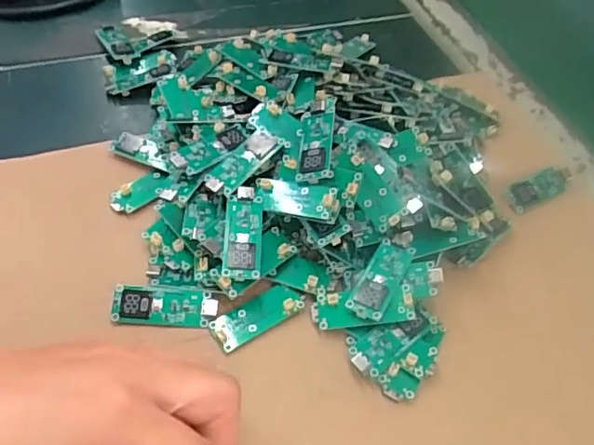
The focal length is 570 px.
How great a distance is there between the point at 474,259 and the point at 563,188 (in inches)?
3.73

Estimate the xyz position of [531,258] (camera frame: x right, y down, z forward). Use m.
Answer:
(0.139, 0.021, 0.336)

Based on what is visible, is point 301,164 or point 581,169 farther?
point 581,169

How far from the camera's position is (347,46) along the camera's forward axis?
44.8 cm

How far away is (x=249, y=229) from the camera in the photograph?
29.5cm

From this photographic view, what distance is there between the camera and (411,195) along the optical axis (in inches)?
11.82

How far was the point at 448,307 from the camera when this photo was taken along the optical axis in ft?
1.002

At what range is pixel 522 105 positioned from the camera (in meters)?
0.428

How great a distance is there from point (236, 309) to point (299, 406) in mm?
59

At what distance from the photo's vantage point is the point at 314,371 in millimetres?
276

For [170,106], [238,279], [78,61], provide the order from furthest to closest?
[78,61], [170,106], [238,279]

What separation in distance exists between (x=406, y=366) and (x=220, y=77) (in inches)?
8.31

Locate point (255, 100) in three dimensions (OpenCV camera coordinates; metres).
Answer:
(-0.025, -0.074, 0.341)

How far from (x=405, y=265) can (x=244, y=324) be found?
89 millimetres

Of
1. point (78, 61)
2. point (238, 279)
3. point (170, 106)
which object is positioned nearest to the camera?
point (238, 279)

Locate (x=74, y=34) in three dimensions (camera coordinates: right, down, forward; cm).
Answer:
(-16.7, -14.0, 42.4)

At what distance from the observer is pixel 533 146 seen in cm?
39.4

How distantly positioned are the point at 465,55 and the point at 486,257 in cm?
20.8

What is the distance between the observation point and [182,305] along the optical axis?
288 mm

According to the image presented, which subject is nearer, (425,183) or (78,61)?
(425,183)

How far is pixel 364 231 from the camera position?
0.989 ft

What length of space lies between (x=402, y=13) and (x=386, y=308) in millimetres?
309

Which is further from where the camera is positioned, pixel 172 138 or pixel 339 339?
pixel 172 138
